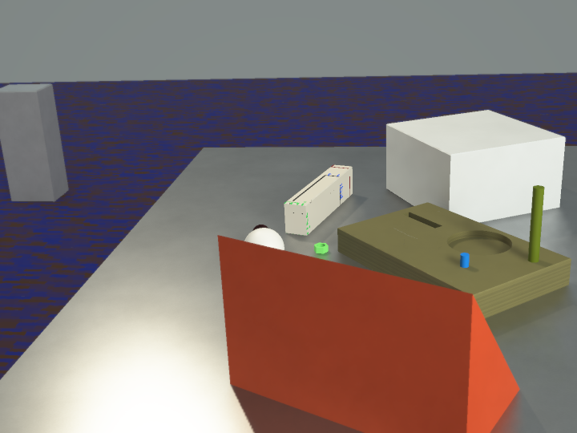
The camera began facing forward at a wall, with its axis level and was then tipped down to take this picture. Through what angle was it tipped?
21 deg.

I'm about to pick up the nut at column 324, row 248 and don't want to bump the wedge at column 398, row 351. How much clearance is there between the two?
4 in.

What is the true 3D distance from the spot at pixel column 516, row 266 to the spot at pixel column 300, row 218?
7 in.

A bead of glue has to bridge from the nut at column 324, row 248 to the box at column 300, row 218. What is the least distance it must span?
1 in.

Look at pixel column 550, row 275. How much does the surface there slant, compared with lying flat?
90 deg.

